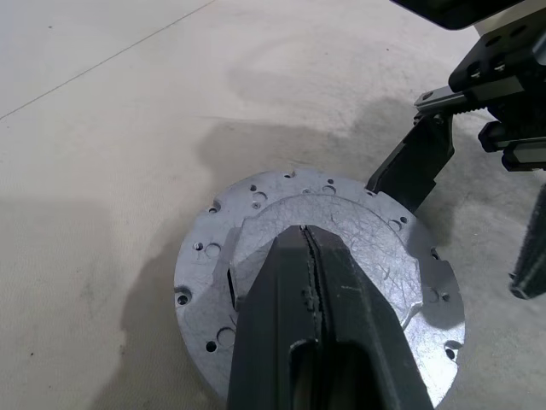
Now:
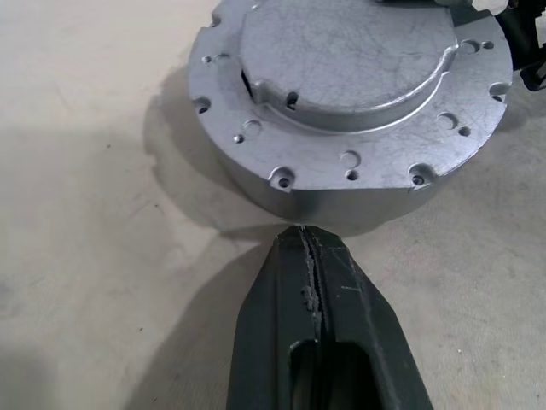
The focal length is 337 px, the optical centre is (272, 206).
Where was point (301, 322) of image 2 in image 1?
on the gripper
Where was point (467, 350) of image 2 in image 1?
out of view
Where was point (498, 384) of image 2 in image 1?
out of view
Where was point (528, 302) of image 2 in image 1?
out of view
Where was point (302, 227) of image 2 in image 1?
on the gripper
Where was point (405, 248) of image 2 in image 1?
out of view
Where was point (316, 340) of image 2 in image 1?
on the gripper
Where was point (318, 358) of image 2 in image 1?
on the gripper
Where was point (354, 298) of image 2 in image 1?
on the gripper
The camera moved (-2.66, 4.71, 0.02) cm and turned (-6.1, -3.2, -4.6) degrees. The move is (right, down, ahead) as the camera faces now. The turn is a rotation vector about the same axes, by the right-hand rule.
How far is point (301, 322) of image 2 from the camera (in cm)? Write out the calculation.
Same point in image 1: it moves with the camera, so can't triangulate
Depth ≈ 6.0 cm
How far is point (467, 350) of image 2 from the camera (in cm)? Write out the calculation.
Same point in image 1: out of view, so can't triangulate
Depth ≈ 9.1 cm
